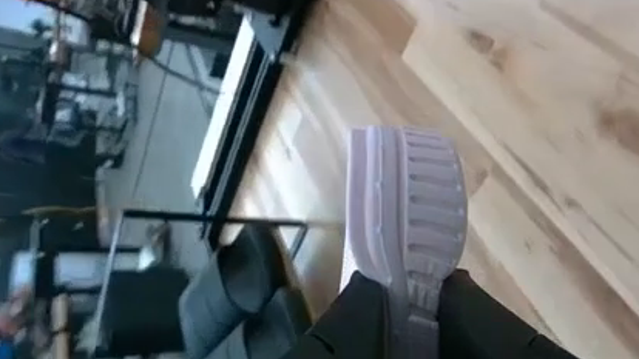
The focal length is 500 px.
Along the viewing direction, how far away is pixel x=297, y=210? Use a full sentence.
The depth at pixel x=297, y=210 is 56.7 centimeters.

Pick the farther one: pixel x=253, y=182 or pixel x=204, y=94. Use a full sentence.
Of pixel x=253, y=182 and pixel x=204, y=94, the more distant from the viewpoint is pixel x=204, y=94.

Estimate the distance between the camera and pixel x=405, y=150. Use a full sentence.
Pixel x=405, y=150 sits 11.4 centimeters from the camera.

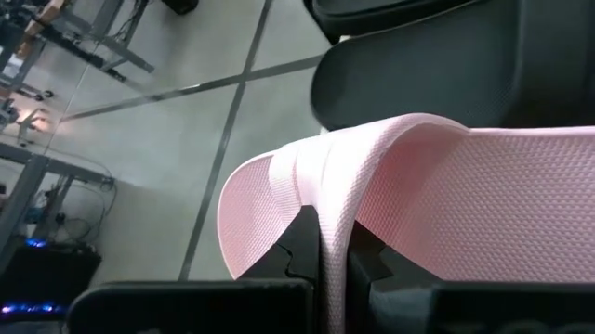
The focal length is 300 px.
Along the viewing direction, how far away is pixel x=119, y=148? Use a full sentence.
The depth at pixel x=119, y=148 is 262.7 centimeters.

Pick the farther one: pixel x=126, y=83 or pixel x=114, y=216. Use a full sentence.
Of pixel x=126, y=83 and pixel x=114, y=216, the more distant from the viewpoint is pixel x=126, y=83.

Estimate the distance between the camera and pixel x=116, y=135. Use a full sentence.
Pixel x=116, y=135 sits 275.0 centimeters from the camera.

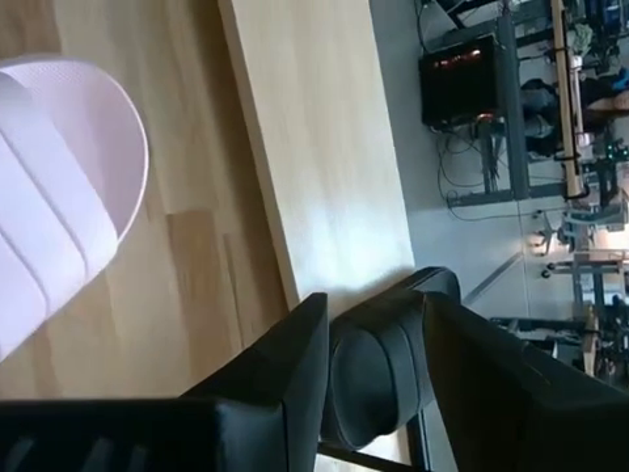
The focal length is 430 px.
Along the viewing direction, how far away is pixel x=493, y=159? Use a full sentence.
The depth at pixel x=493, y=159 is 309.0 centimeters.

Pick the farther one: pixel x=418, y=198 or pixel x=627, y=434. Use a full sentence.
Of pixel x=418, y=198 and pixel x=627, y=434, the more distant from the viewpoint is pixel x=418, y=198.

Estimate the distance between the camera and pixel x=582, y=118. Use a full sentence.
Pixel x=582, y=118 sits 285.4 centimeters from the camera.

